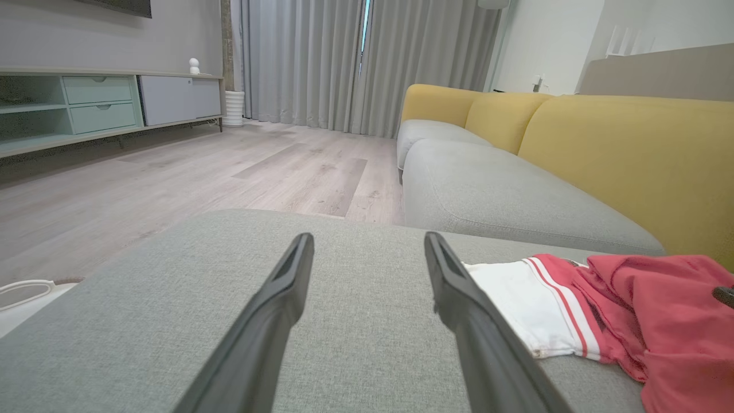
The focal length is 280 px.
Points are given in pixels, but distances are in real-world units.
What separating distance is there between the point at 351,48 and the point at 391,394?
373.2 centimetres

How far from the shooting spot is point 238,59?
10.823 ft

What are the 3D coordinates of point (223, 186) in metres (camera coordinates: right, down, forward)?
(-0.761, -0.177, 1.466)

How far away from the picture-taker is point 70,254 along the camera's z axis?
2.717 ft

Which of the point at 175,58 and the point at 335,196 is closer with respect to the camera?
the point at 335,196

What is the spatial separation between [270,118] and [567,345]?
3.933 m

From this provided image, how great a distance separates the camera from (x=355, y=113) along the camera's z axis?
3.523m

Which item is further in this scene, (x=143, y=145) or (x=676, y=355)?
(x=143, y=145)

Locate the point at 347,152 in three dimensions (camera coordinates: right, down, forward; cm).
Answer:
(-18.3, -61.5, 254.2)

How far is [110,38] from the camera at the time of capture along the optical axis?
5.829 ft

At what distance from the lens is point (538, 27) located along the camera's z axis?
2.131 metres

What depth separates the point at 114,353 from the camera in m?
0.198

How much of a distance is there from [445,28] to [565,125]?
2.587 m

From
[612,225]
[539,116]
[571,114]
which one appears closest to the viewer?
[612,225]

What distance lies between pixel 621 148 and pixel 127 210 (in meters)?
1.818

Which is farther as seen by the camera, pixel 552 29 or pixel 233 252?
pixel 552 29

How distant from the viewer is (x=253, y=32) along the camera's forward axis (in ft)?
10.571

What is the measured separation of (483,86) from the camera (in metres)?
3.313

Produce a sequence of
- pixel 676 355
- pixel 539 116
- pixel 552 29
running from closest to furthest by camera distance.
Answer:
pixel 676 355 → pixel 539 116 → pixel 552 29

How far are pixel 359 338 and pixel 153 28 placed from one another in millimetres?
2968

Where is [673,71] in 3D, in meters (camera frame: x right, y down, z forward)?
(1.201, -0.585, 1.027)

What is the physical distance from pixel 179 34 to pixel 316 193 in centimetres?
216.7

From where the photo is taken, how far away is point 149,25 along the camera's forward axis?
2048mm
